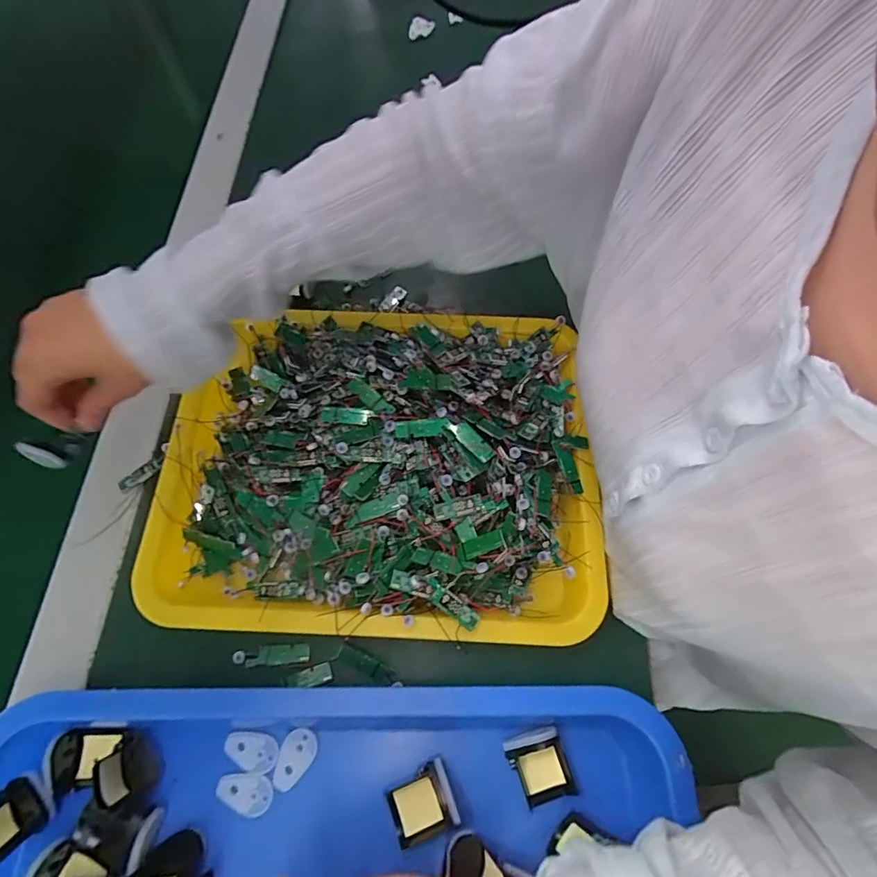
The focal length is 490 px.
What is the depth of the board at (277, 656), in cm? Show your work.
Opposite edges: (246, 659), (310, 655)
Physical size: about 4.6 cm
Size in the image = sqrt((310 - 246)^2 + (659 - 655)^2) = 64 px
Distance from the camera = focal length * physical size / size in the image = 490 * 4.6 / 64 = 35.2 cm
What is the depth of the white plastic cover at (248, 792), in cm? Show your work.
Opposite edges: (215, 793), (274, 793)
Physical size: about 3.7 cm
Size in the image = 274 - 215 = 59 px
Distance from the camera = focal length * physical size / size in the image = 490 * 3.7 / 59 = 30.7 cm
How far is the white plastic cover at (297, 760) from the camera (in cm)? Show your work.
Opposite edges: (310, 729), (278, 792)
Physical size: about 4.6 cm
Size in the image = sqrt((310 - 278)^2 + (792 - 729)^2) = 71 px
Distance from the camera = focal length * physical size / size in the image = 490 * 4.6 / 71 = 31.7 cm
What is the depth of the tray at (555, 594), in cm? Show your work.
Opposite edges: (133, 564), (607, 564)
Physical size: about 36.5 cm
Size in the image = 607 - 133 = 474 px
Distance from the camera = focal length * physical size / size in the image = 490 * 36.5 / 474 = 37.7 cm
